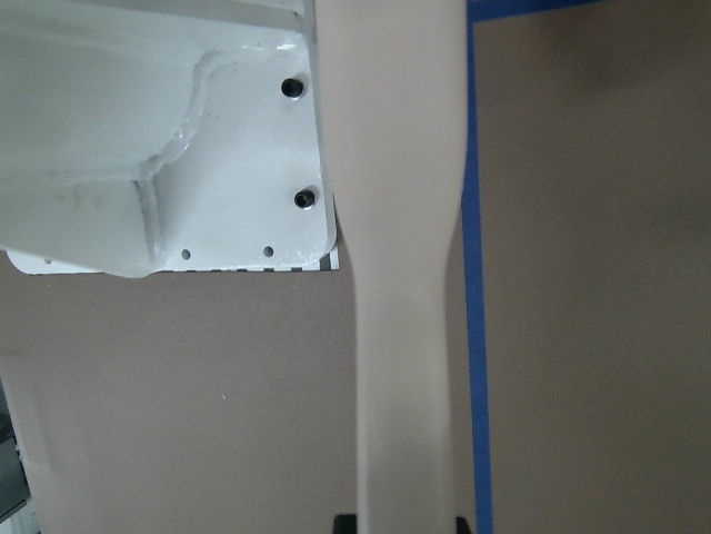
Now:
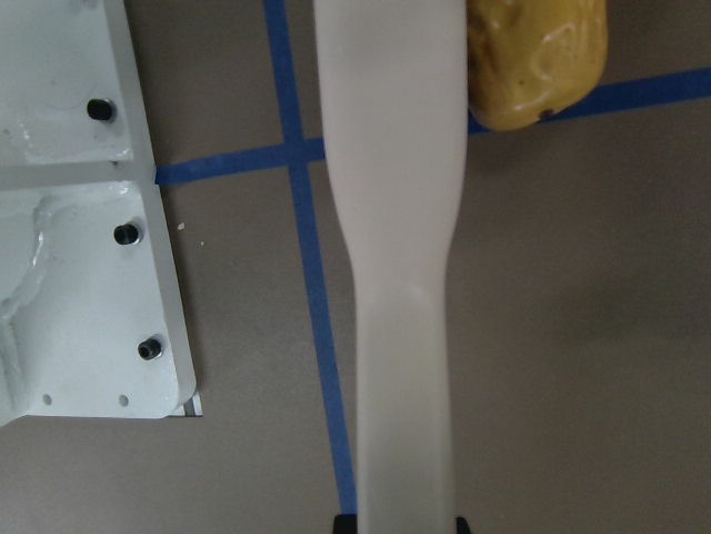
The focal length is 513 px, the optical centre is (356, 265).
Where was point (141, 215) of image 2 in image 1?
[306, 71]
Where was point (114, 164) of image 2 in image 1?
[295, 14]
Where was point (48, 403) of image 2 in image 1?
[186, 257]
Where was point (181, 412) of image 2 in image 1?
[318, 265]
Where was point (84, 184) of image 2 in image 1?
[274, 28]
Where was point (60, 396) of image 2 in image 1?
[200, 250]
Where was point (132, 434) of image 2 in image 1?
[266, 288]
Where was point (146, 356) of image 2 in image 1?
[302, 204]
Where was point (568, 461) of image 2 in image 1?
[692, 293]
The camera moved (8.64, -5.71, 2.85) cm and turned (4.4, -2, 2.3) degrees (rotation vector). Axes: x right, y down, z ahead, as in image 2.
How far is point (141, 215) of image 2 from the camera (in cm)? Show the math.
In image 1: (306, 71)
Lens distortion: small
Corrected for the turn = (306, 71) rotated by (-4.4, 2, -2.3) degrees = (318, 117)
Shift in x = 318 - 141 = 177 px
Pixels from centre = 318 - 356 = -38 px
Depth = (focal length * move right - pixels from centre * move ahead) / shift = (513 * 8.64 - (-38) * 2.85) / 177 = (4432.32 - (-108.3)) / 177 = 4540.62 / 177 = 25.7 cm
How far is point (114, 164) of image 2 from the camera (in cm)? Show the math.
In image 1: (295, 14)
Lens distortion: small
Corrected for the turn = (295, 14) rotated by (-4.4, 2, -2.3) degrees = (306, 64)
Shift in x = 306 - 114 = 192 px
Pixels from centre = 306 - 356 = -50 px
Depth = (focal length * move right - pixels from centre * move ahead) / shift = (513 * 8.64 - (-50) * 2.85) / 192 = (4432.32 - (-142.5)) / 192 = 4574.82 / 192 = 23.8 cm
